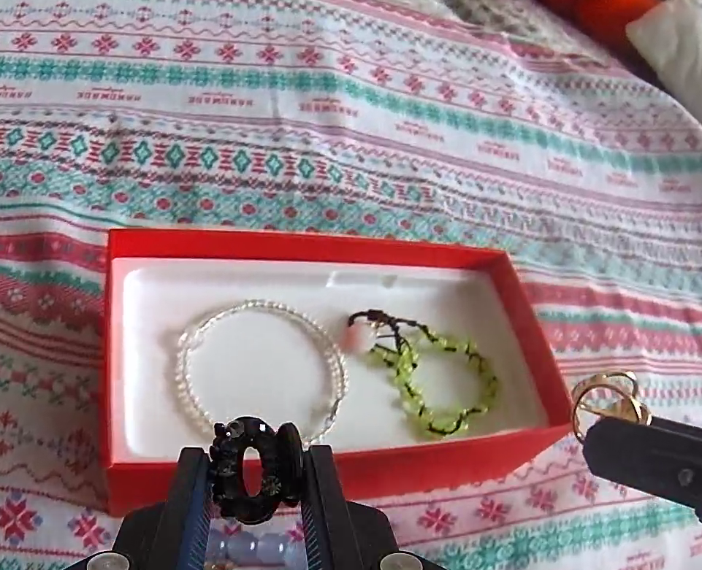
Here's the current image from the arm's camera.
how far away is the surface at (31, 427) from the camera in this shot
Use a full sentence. Measured from the camera, the surface at (31, 427) is 14.4 centimeters away.
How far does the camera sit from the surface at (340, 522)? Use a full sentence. From the viewpoint of this photo, the surface at (340, 522) is 8.2 centimeters away.
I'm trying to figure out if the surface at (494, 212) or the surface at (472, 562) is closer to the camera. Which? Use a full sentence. In the depth comparison of the surface at (494, 212) and the surface at (472, 562), the closer one is the surface at (472, 562).
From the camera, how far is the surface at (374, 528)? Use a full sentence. From the lens, the surface at (374, 528) is about 8.6 centimeters away.
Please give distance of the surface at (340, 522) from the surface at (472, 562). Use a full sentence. The distance of the surface at (340, 522) from the surface at (472, 562) is about 11.8 centimeters.
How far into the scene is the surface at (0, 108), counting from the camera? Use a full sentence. Seen from the camera, the surface at (0, 108) lies at a depth of 21.7 centimeters.
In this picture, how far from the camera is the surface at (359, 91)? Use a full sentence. The surface at (359, 91) has a depth from the camera of 31.6 centimeters.
